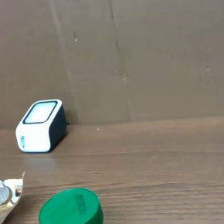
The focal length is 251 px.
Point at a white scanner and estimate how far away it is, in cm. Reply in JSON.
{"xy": [39, 124], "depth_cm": 57.1}
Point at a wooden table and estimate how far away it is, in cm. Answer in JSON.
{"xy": [220, 173], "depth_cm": 40.5}
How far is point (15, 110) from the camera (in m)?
0.744
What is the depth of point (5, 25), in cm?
63.0
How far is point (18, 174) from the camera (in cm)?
51.4
